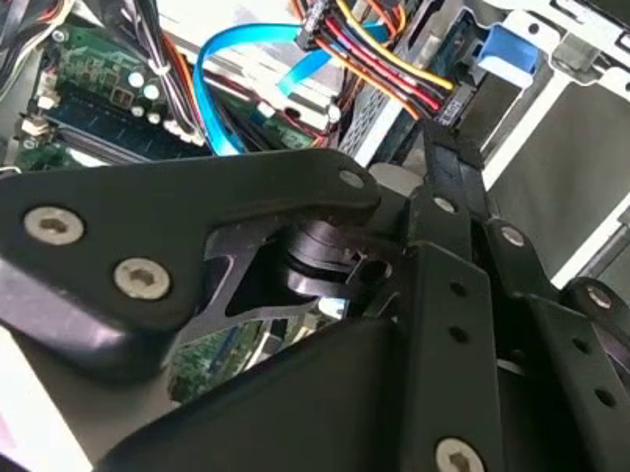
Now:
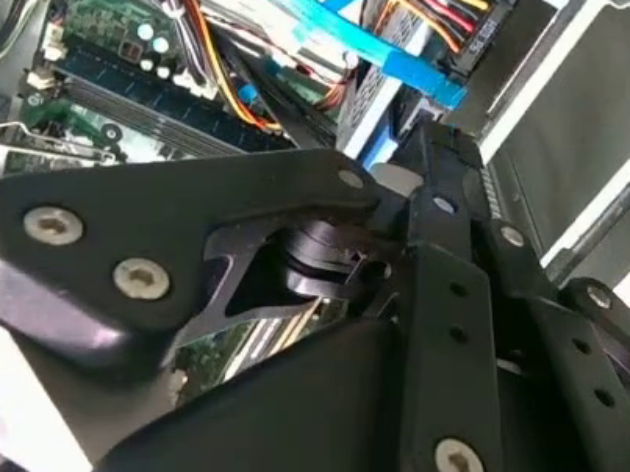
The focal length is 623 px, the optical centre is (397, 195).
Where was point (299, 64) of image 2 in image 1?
[288, 108]
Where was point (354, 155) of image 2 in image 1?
hidden
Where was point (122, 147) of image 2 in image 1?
hidden
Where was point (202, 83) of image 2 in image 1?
[190, 132]
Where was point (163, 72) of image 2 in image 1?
[154, 118]
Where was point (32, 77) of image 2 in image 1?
[26, 123]
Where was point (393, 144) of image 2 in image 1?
hidden
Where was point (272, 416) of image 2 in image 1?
on the gripper
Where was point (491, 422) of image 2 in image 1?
on the gripper
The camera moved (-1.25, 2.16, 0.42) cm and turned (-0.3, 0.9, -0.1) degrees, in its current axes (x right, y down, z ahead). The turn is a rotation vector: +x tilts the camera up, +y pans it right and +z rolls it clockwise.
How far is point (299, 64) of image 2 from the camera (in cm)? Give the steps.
Match in image 1: (288, 108)
Lens distortion: small
Without the rotation = (288, 108) rotated by (0.3, -0.9, 0.1) degrees = (278, 104)
Shift in y = 104 - 64 = 40 px
Pixels from centre = 104 - 195 = -91 px
Depth = (focal length * move down - pixels from centre * move ahead) / shift = (623 * 2.16 - (-91) * 0.42) / 40 = (1345.68 - (-38.22)) / 40 = 1383.9 / 40 = 34.6 cm
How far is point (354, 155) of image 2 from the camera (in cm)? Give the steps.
Match in image 1: hidden, so can't triangulate
Estimated depth ≈ 22.2 cm
